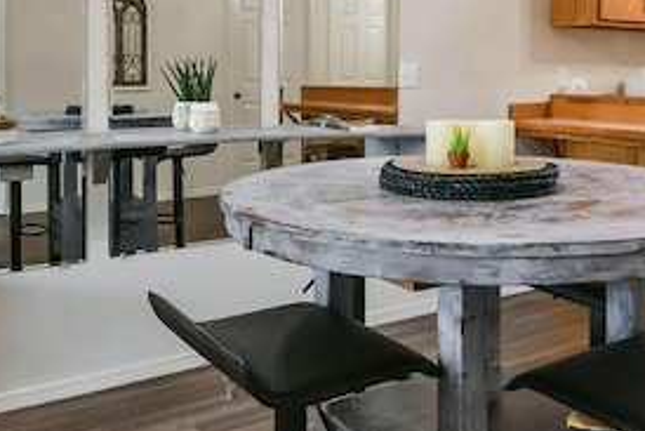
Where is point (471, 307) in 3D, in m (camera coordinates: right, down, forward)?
(0.28, 0.16, 1.41)

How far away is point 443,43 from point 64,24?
1.72m

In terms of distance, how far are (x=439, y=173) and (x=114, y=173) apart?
174cm

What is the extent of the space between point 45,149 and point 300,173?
3.92 ft

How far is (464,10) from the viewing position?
3.65 m

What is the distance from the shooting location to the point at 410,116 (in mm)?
3583

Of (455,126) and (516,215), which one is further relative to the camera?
(455,126)

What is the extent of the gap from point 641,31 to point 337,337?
3.66 m

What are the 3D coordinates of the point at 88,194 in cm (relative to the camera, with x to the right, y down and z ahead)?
(-85, -9, 291)

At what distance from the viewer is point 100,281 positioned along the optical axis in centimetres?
298

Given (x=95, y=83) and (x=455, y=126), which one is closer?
(x=455, y=126)

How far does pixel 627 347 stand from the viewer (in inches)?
53.9

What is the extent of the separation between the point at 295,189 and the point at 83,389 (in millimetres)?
1677

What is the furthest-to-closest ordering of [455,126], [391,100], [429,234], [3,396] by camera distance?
1. [391,100]
2. [3,396]
3. [455,126]
4. [429,234]

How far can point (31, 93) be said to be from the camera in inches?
110

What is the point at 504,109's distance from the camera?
12.8ft

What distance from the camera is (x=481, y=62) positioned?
375 centimetres

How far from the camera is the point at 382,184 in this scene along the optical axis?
157 centimetres

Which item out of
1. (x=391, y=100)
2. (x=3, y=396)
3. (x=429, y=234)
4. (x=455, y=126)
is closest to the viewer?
(x=429, y=234)

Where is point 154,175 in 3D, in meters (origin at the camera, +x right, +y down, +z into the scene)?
(-0.63, -0.16, 2.99)

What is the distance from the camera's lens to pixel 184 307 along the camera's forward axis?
319cm

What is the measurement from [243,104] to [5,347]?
4.03ft
